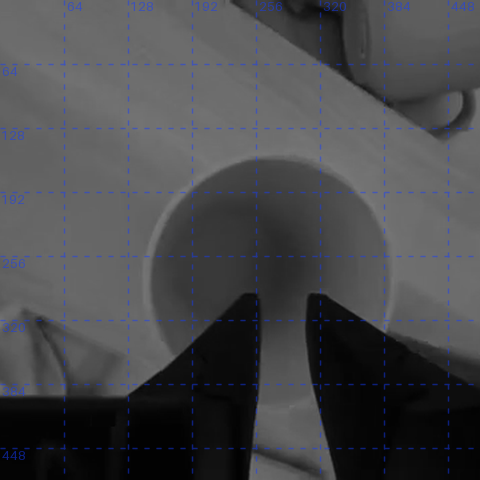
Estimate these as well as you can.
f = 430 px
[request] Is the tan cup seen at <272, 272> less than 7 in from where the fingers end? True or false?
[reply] True
